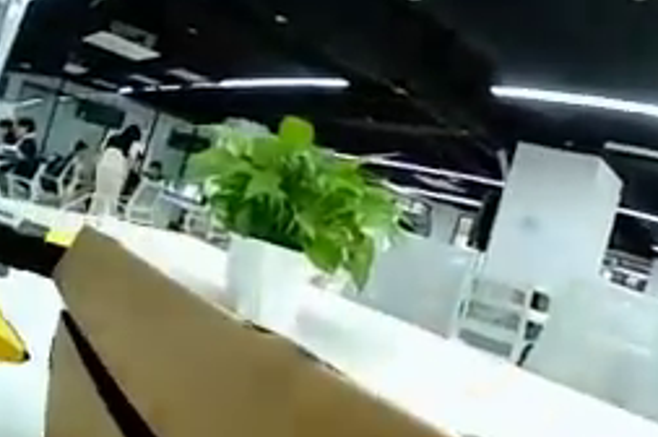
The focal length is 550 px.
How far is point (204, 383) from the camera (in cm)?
13.2
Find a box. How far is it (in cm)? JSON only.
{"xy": [188, 420], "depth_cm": 13.1}
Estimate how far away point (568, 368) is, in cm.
117.2
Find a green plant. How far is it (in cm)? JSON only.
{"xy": [279, 188], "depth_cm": 81.2}
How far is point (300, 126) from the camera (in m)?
0.835
